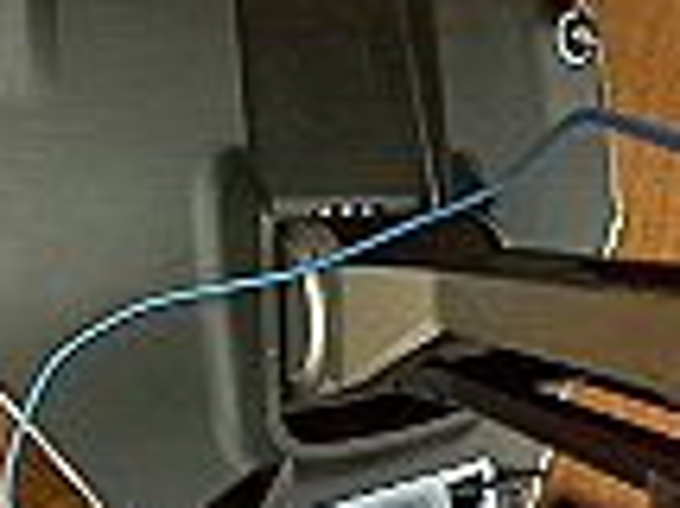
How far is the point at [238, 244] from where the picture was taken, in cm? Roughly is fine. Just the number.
41

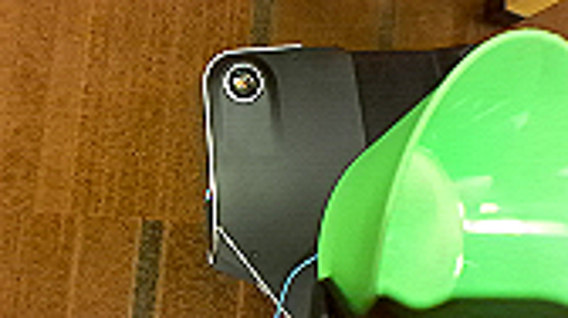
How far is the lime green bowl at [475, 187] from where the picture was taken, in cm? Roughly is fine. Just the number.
18

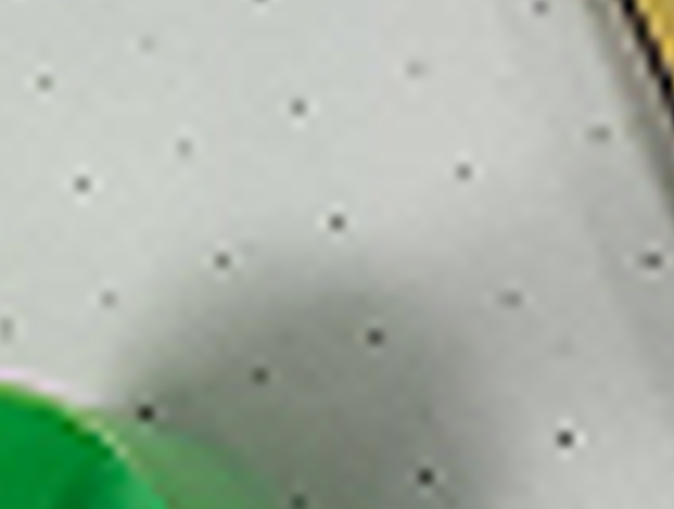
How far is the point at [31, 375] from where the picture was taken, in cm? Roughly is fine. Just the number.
25

